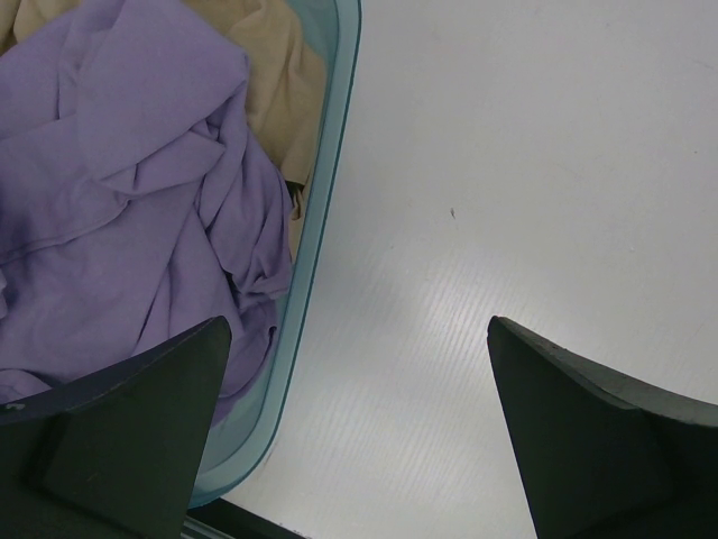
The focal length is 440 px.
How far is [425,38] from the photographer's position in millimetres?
312

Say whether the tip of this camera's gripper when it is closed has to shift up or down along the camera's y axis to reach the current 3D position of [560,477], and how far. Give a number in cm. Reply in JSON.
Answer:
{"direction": "down", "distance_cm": 2.7}

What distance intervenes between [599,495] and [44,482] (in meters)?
0.093

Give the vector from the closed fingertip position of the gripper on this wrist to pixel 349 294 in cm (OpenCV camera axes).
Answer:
(-0.7, -0.4, 17.3)

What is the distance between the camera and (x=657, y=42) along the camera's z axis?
12.13 inches

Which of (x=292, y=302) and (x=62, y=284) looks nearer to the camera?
(x=292, y=302)

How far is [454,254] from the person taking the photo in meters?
0.319

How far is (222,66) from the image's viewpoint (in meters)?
0.240

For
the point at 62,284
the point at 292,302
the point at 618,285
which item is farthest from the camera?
the point at 618,285

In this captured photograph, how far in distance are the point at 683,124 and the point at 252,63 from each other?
0.990 ft

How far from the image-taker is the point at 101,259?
0.906 ft

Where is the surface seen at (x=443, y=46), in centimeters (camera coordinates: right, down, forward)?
(5.8, -16.4, 31.2)

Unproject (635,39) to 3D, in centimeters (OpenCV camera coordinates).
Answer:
(19.4, -16.8, 30.8)

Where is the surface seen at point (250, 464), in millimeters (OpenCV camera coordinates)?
(-64, 108, 252)

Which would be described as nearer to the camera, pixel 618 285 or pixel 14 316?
pixel 14 316

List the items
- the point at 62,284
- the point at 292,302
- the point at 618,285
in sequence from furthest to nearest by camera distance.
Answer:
the point at 618,285 > the point at 62,284 > the point at 292,302

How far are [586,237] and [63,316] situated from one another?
0.362 meters

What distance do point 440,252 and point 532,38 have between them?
0.165 meters

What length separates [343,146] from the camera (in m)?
0.317

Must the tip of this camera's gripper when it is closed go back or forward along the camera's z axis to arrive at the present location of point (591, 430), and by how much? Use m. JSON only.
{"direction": "back", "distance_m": 0.066}

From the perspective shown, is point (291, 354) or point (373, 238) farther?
point (373, 238)

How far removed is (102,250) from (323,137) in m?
0.158

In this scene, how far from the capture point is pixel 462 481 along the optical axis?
328mm

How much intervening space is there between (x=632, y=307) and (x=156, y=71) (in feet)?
1.140

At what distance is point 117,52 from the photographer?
0.240m

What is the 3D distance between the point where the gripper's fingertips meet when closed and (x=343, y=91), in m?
0.150

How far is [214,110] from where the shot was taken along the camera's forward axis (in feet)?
0.845
